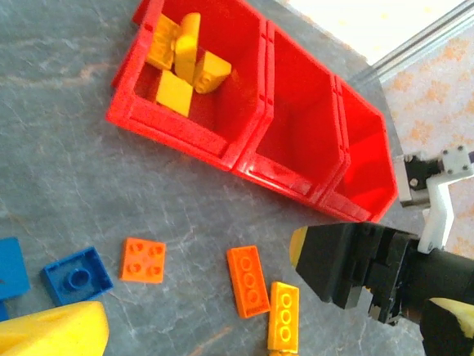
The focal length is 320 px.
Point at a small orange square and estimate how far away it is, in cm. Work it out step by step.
Position in the image: (142, 259)
Endpoints: (121, 258), (164, 263)
Apparent size = √((164 - 121)² + (263 - 258)²) = 43 px
Actual size ≈ 3.3 cm
Distance = focal length × actual size / apparent size = 320 × 3.3 / 43 = 24.6 cm
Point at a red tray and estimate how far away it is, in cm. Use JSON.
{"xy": [188, 136], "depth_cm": 28.4}
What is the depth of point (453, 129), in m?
0.696
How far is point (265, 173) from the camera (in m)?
0.338
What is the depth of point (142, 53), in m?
0.236
